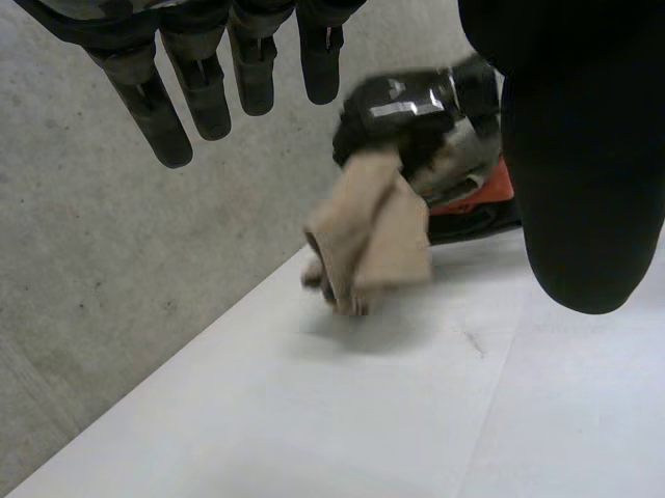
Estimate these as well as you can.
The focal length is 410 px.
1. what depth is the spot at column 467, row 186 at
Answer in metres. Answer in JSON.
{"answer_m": 0.57}
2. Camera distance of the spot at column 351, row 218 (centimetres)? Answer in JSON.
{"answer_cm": 45}
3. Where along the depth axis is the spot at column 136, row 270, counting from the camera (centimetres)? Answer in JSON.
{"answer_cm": 66}
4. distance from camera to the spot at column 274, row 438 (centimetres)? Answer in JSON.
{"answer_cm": 40}
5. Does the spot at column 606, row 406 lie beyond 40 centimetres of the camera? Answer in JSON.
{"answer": false}
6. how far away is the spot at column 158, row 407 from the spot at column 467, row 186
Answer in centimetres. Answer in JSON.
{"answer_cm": 52}
